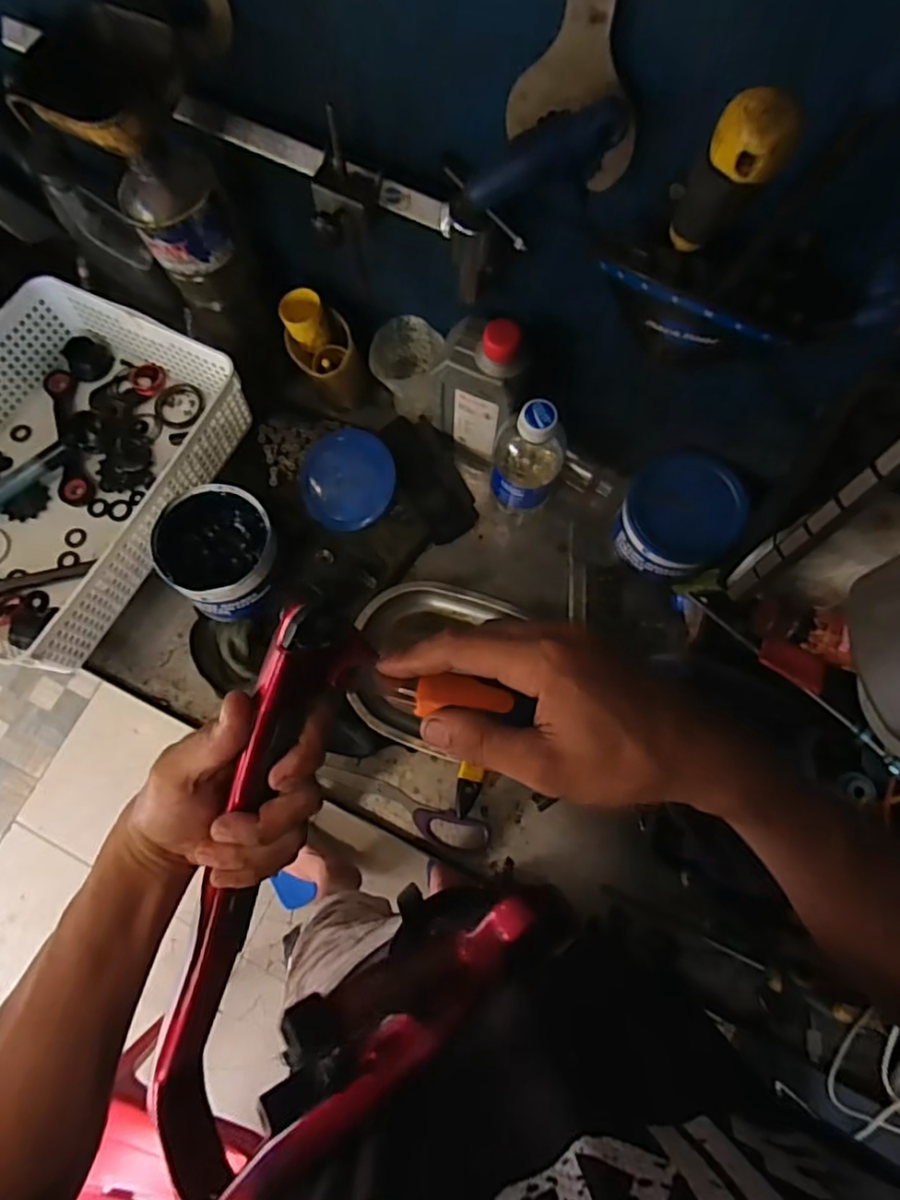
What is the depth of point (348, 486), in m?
0.615
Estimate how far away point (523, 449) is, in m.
0.543
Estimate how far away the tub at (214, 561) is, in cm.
57.8
